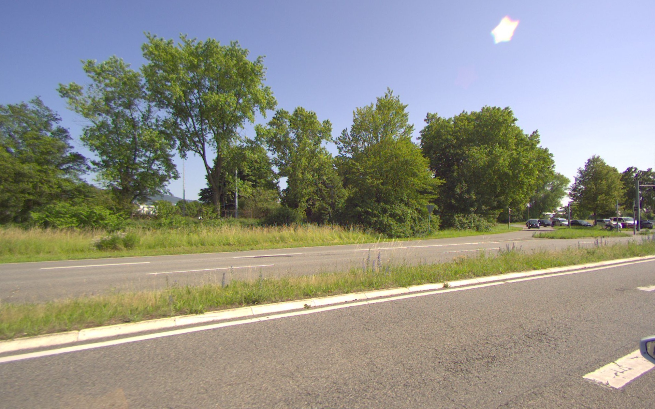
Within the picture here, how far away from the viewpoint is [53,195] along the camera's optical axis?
2633 cm

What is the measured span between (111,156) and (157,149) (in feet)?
14.2

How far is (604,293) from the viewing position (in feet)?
20.6

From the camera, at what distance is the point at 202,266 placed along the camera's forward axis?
33.5ft

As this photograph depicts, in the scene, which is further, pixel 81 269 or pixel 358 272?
pixel 81 269

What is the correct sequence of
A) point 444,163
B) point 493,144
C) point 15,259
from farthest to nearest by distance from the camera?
1. point 444,163
2. point 493,144
3. point 15,259

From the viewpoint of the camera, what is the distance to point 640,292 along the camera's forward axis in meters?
6.43

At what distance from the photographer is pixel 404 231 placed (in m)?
28.0

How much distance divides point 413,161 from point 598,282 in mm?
21021

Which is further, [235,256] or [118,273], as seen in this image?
[235,256]

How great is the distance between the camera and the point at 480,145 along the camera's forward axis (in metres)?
40.8

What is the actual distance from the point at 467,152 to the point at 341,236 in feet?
83.2

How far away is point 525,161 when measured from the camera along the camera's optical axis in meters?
40.3

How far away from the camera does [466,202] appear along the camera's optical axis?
4084cm

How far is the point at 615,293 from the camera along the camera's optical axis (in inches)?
251

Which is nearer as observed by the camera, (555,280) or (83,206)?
(555,280)

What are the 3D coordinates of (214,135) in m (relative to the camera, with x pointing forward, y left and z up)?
(29.40, 10.16, 6.01)

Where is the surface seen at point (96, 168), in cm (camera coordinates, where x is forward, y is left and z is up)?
(2925, 2031, 324)

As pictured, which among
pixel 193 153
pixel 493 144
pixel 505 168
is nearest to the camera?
pixel 193 153

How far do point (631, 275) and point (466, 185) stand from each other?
34.0m

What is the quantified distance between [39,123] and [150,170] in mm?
8226

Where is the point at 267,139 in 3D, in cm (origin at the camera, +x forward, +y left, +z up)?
(3867, 713, 748)

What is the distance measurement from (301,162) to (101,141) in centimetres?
1913
